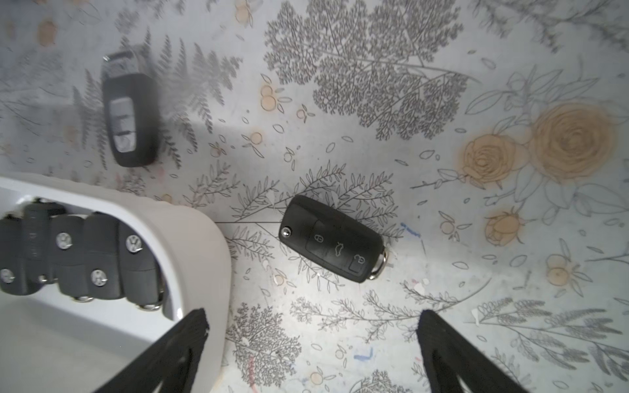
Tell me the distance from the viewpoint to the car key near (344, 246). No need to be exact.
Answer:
5 in
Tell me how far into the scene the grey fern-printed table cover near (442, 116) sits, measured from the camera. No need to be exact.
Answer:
5 in
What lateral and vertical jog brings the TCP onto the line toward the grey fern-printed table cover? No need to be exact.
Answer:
Right 3 in and up 3 in
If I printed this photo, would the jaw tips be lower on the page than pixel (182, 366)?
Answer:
No
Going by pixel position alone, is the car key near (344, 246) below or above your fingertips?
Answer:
Above
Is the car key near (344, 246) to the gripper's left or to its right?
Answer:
Right
